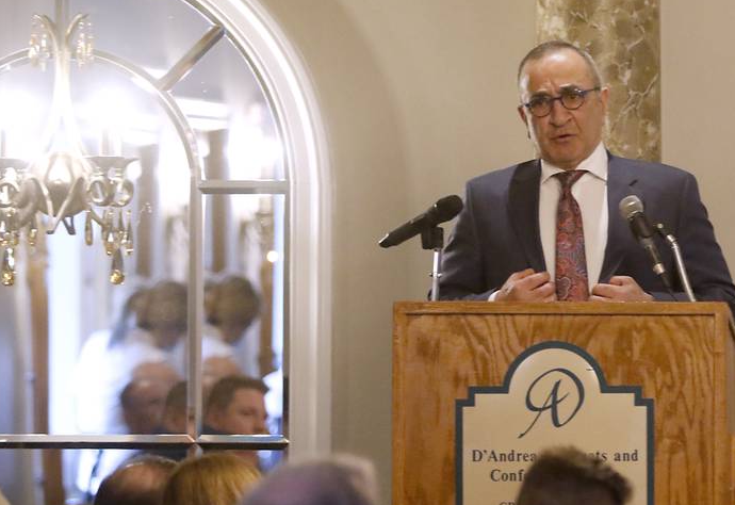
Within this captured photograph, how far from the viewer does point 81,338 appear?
11969 millimetres

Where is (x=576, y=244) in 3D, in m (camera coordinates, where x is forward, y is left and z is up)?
(7.97, -0.59, 0.02)

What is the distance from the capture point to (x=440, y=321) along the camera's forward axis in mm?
6260

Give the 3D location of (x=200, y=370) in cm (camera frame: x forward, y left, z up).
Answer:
(1189, 70, -49)

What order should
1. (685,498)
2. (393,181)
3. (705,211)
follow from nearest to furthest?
(685,498) < (705,211) < (393,181)

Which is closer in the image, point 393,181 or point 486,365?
point 486,365

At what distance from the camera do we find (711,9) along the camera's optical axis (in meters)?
11.3

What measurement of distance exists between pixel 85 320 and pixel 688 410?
6.18m

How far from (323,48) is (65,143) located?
1.20m

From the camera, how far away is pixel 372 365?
11.4m

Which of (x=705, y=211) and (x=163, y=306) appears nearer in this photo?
(x=705, y=211)

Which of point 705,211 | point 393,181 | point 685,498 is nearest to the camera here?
point 685,498

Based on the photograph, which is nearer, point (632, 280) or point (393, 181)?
point (632, 280)

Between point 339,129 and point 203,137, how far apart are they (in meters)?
0.79

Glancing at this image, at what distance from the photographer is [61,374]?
1195 centimetres

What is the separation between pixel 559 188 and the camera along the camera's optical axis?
26.6 ft

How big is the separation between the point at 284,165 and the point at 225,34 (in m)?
0.62

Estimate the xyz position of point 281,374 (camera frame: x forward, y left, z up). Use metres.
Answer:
(11.81, 0.36, -0.51)

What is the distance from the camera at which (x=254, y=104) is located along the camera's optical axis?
1194cm

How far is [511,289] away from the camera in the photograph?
22.0 feet

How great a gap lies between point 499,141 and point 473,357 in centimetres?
533

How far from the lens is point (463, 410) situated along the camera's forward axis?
6.20 meters

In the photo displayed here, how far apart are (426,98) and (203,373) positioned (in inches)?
59.7
